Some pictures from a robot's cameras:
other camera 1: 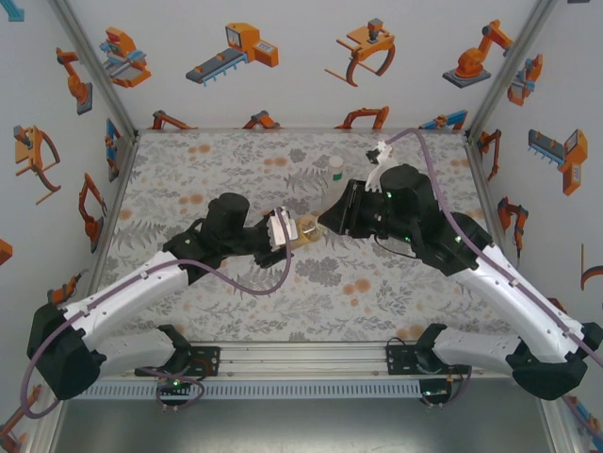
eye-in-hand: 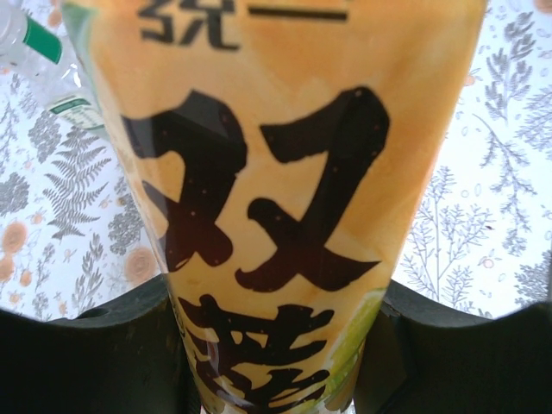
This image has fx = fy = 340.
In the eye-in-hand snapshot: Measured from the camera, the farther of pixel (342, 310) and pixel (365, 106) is pixel (342, 310).
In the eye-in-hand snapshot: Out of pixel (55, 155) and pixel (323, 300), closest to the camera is pixel (323, 300).
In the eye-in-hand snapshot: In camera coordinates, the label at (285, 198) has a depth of 5cm.
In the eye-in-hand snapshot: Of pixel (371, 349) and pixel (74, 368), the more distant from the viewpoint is pixel (371, 349).
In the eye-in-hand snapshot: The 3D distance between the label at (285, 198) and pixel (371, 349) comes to 6cm.
